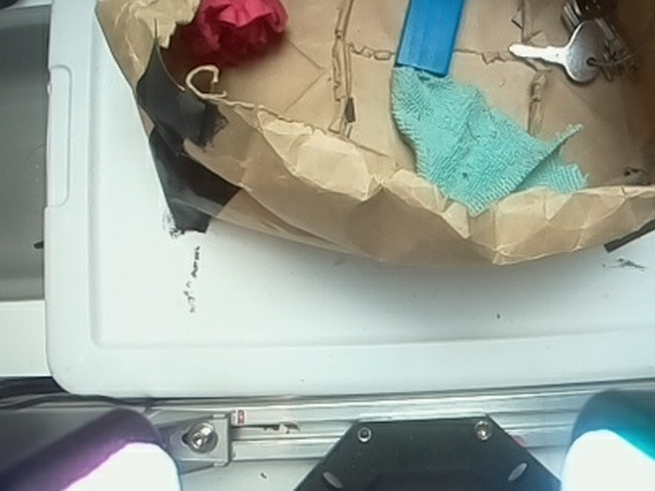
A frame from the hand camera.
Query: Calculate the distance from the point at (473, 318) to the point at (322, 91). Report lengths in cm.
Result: 15.4 centimetres
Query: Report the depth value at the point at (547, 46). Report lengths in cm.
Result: 29.6 centimetres
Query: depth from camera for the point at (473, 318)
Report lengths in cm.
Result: 29.4 centimetres
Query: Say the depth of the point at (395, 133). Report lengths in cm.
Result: 29.6 centimetres
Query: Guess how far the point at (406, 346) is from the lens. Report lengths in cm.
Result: 29.5 centimetres
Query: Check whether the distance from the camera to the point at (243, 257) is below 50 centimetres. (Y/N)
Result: Y
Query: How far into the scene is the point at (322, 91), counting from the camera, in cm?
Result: 30.2 centimetres
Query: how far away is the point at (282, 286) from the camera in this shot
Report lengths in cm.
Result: 30.3 centimetres
